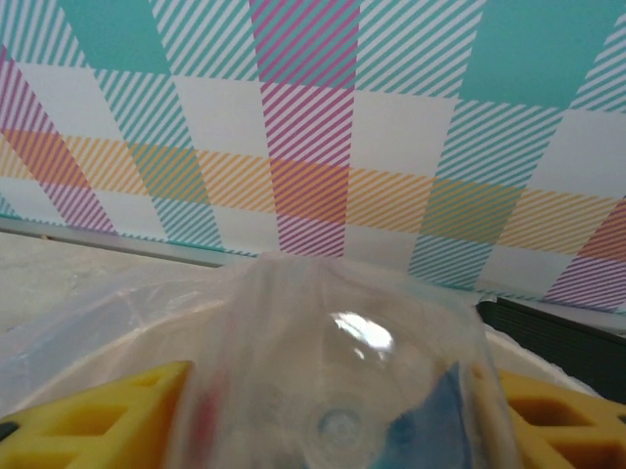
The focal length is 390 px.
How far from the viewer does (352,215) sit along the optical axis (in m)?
0.458

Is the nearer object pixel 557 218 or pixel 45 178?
pixel 557 218

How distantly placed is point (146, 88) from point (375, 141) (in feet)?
0.769

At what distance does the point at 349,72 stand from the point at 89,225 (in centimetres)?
47.6

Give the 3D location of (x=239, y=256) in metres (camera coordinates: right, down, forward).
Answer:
(-0.101, 0.030, 0.559)

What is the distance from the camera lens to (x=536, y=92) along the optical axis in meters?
0.307

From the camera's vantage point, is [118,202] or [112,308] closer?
[112,308]

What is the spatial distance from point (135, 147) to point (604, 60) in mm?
452

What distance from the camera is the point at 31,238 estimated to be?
572 mm

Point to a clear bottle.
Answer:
(342, 342)

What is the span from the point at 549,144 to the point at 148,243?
0.523m

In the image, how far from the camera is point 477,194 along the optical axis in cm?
39.7

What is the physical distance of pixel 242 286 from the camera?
0.481 ft

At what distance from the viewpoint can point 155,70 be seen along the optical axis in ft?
1.197

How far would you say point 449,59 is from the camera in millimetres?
302

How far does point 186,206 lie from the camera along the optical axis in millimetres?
510

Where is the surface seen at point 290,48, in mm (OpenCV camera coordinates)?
(-15, -158, 322)

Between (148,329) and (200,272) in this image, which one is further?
(200,272)
